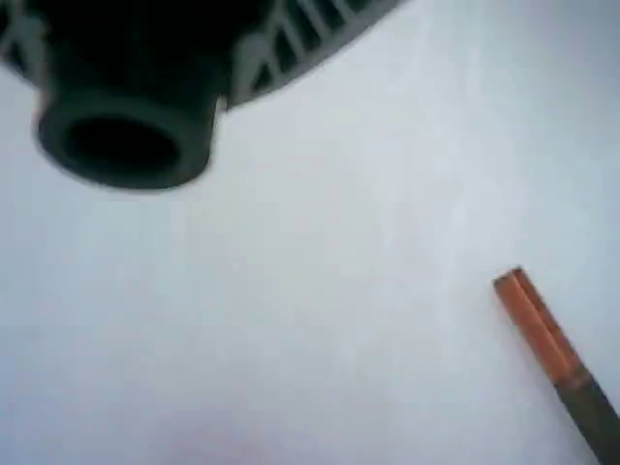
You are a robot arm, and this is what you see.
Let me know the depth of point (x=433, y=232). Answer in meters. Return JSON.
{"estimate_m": 0.232}
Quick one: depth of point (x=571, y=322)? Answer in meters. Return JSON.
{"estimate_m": 0.229}
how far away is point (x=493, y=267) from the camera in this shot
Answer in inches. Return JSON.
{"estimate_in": 9.1}
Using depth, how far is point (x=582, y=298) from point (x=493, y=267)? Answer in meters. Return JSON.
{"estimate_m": 0.046}
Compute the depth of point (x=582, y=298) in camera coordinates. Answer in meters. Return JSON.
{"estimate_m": 0.225}
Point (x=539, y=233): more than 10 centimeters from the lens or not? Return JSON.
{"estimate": true}
